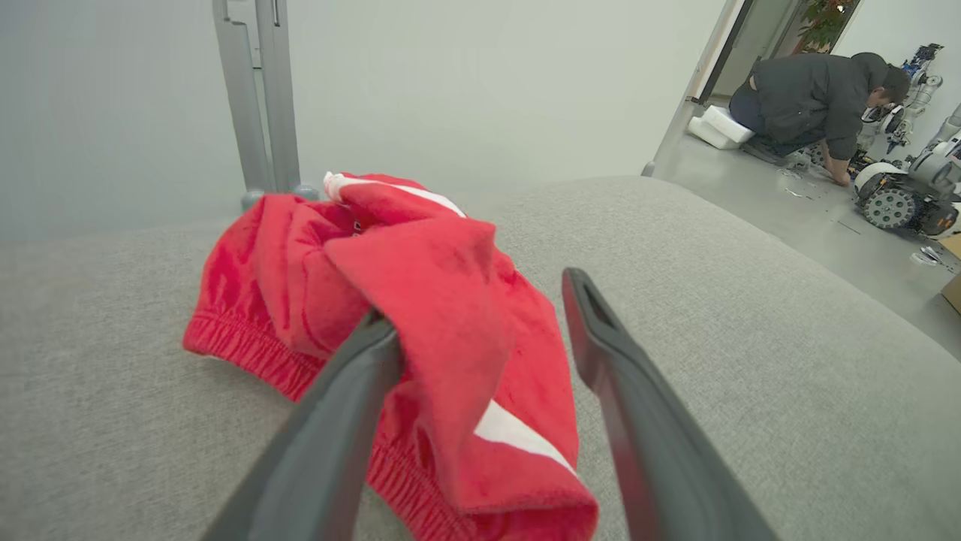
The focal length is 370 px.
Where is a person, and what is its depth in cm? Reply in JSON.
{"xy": [812, 91], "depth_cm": 207.8}
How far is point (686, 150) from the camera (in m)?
2.438
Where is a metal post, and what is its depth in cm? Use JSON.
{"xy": [279, 98], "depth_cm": 49.9}
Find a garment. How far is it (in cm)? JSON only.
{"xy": [301, 271], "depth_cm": 12.4}
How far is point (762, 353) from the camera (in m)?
0.271
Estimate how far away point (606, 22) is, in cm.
70.5
